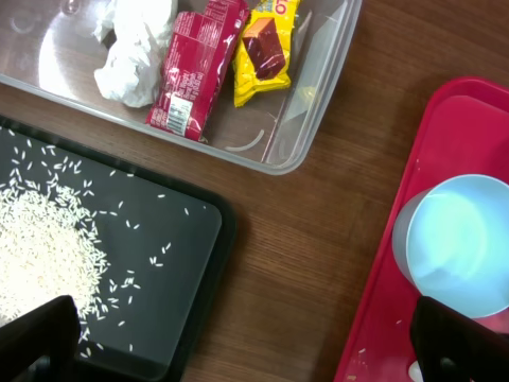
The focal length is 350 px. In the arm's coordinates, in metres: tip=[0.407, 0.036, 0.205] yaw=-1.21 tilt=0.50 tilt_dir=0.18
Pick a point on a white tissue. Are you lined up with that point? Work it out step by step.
White tissue: at (139, 19)
Spot straight below the gripper: (223, 238)
Offset right in the image: about -0.067 m
Offset up in the image: about 0.168 m
Image right, in the arm's axes = (cos(yaw), sin(yaw)) = (cos(-1.21), sin(-1.21)) = (0.353, -0.936)
Image up, in the arm's axes = (-sin(yaw), cos(yaw)) = (0.936, 0.353)
Move = offset right * image right + offset up * image up = -0.067 * (0.353, -0.936) + 0.168 * (0.936, 0.353) = (0.134, 0.122) m
Goal = tip + move = (0.407, 0.036) + (0.134, 0.122) = (0.541, 0.158) m
Length of the move = sqrt(0.134^2 + 0.122^2) = 0.181 m
Lined up (within 0.02 m)? 0.181 >= 0.02, so no
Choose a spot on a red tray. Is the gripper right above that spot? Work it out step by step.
Red tray: at (495, 134)
Spot straight below the gripper: (223, 238)
Offset right in the image: about 0.266 m
Offset up in the image: about 0.103 m
Image right, in the arm's axes = (cos(yaw), sin(yaw)) = (cos(-1.21), sin(-1.21)) = (0.353, -0.936)
Image up, in the arm's axes = (-sin(yaw), cos(yaw)) = (0.936, 0.353)
Move = offset right * image right + offset up * image up = 0.266 * (0.353, -0.936) + 0.103 * (0.936, 0.353) = (0.190, -0.213) m
Goal = tip + move = (0.407, 0.036) + (0.190, -0.213) = (0.597, -0.177) m
Length of the move = sqrt(0.190^2 + (-0.213)^2) = 0.285 m
Lined up (within 0.02 m)? 0.285 >= 0.02, so no
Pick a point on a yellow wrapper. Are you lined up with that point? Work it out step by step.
Yellow wrapper: at (264, 44)
Spot straight below the gripper: (223, 238)
Offset right in the image: about 0.029 m
Offset up in the image: about 0.155 m
Image right, in the arm's axes = (cos(yaw), sin(yaw)) = (cos(-1.21), sin(-1.21)) = (0.353, -0.936)
Image up, in the arm's axes = (-sin(yaw), cos(yaw)) = (0.936, 0.353)
Move = offset right * image right + offset up * image up = 0.029 * (0.353, -0.936) + 0.155 * (0.936, 0.353) = (0.155, 0.028) m
Goal = tip + move = (0.407, 0.036) + (0.155, 0.028) = (0.562, 0.064) m
Length of the move = sqrt(0.155^2 + 0.028^2) = 0.158 m
Lined up (within 0.02 m)? 0.158 >= 0.02, so no
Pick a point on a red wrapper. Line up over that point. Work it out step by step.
Red wrapper: at (206, 32)
Spot straight below the gripper: (223, 238)
Offset right in the image: about -0.016 m
Offset up in the image: about 0.158 m
Image right, in the arm's axes = (cos(yaw), sin(yaw)) = (cos(-1.21), sin(-1.21)) = (0.353, -0.936)
Image up, in the arm's axes = (-sin(yaw), cos(yaw)) = (0.936, 0.353)
Move = offset right * image right + offset up * image up = -0.016 * (0.353, -0.936) + 0.158 * (0.936, 0.353) = (0.142, 0.071) m
Goal = tip + move = (0.407, 0.036) + (0.142, 0.071) = (0.549, 0.107) m
Length of the move = sqrt(0.142^2 + 0.071^2) = 0.159 m
Already lined up (within 0.02 m)? 0.159 >= 0.02, so no
